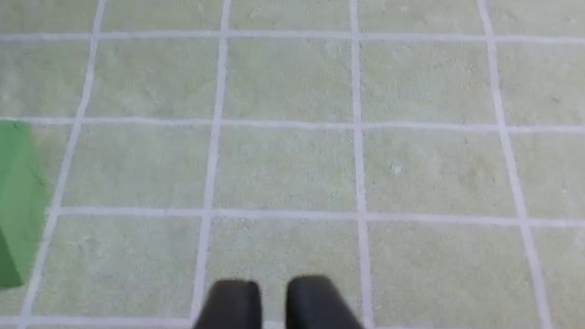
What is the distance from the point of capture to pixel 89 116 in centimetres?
30.6

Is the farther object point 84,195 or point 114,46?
point 114,46

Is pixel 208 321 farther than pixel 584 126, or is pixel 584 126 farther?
pixel 584 126

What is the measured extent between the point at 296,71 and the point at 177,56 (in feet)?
0.147

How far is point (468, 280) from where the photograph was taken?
262 mm

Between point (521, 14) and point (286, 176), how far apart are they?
123 mm

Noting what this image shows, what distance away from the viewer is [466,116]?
30.7 centimetres

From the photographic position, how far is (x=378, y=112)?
1.010 feet

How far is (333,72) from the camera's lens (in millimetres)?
321

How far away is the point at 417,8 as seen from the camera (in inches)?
13.62

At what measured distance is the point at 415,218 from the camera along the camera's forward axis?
0.910 ft

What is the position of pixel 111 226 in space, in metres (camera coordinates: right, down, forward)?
(-0.056, 0.019, 0.274)

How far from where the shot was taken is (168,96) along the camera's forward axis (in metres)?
0.313

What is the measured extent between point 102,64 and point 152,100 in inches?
1.09

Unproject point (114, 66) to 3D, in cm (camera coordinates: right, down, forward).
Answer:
(-6.5, -3.6, 32.2)

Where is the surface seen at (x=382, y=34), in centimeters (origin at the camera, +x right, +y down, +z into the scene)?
(3.4, -4.9, 33.5)

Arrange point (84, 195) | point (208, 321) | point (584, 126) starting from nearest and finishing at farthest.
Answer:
point (208, 321)
point (84, 195)
point (584, 126)

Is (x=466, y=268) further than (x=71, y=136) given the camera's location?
No

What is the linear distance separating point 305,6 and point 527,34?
8.4 centimetres

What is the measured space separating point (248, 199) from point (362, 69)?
73 millimetres

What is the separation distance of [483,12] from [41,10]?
0.173 m

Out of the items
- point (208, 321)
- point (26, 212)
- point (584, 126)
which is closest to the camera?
point (208, 321)

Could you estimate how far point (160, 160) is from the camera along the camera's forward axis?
0.292m
